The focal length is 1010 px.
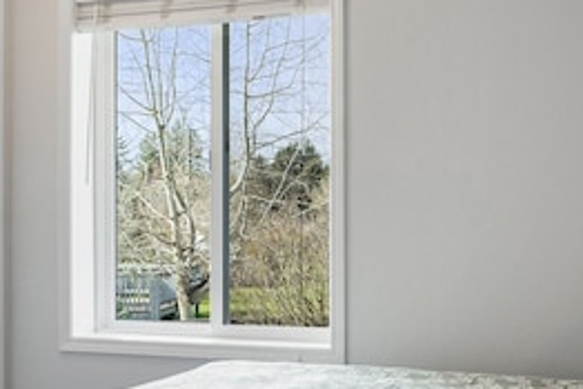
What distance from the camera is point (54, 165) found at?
14.3 ft

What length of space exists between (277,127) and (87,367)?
131 centimetres

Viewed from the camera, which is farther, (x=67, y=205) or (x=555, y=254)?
(x=67, y=205)

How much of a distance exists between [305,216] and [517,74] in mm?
1052

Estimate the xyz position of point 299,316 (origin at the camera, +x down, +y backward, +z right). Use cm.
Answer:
(51, -420, 3)

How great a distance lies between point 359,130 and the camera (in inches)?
154

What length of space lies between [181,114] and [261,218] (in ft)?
1.96

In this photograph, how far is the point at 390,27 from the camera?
152 inches

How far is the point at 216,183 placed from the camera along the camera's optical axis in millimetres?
4330

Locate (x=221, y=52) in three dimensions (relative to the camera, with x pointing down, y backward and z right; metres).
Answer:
(-0.61, -4.32, -0.30)

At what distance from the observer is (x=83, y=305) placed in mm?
4418

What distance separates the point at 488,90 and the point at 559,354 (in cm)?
99

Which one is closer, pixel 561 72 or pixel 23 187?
pixel 561 72

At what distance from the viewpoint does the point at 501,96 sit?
12.2ft

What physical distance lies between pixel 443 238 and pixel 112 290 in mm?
1587

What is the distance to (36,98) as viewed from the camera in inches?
173

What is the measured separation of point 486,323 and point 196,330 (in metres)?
1.31

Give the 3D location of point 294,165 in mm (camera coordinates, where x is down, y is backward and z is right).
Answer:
(-120, -4222, 13)

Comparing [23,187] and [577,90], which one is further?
[23,187]

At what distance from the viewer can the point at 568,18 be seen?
3.65 meters

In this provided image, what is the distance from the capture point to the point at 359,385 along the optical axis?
324 cm
